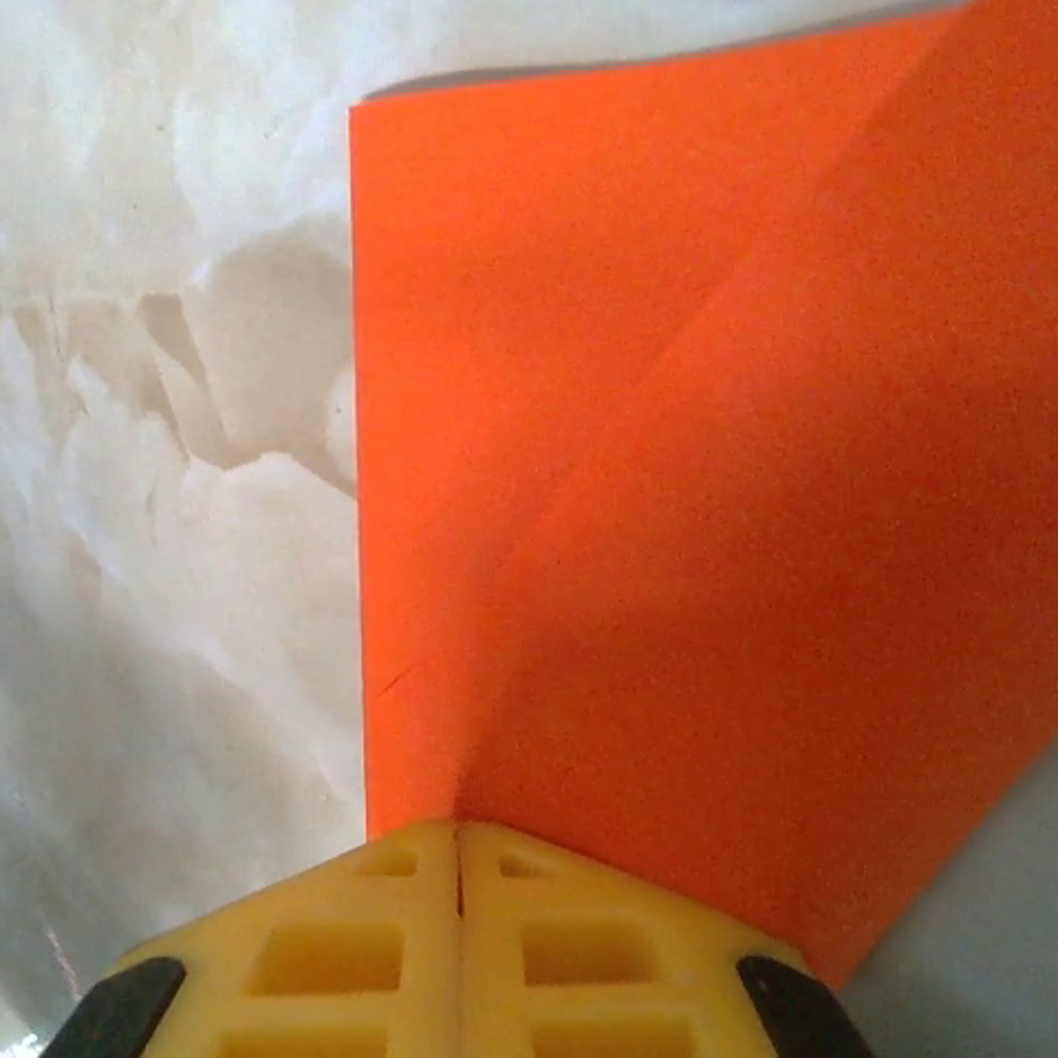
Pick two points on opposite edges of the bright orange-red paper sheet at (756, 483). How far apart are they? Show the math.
Real size ≈ 6.5 cm
Opposite edges: (756, 49), (756, 922)
Apparent size = 922 - 49 = 873 px
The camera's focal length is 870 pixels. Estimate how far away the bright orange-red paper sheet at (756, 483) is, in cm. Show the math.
Distance from the camera = focal length * real size / apparent size = 870 * 6.5 / 873 = 6.5 cm
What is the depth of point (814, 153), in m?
0.056
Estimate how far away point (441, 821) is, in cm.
8.9
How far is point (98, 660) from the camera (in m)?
0.141
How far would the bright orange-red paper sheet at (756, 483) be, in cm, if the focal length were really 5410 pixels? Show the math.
Distance from the camera = focal length * real size / apparent size = 5410 * 6.5 / 873 = 40.3 cm
